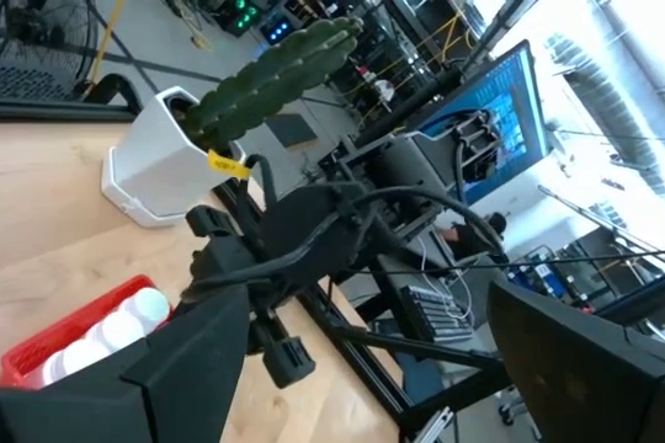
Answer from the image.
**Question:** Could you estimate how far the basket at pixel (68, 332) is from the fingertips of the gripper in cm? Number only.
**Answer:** 29.8

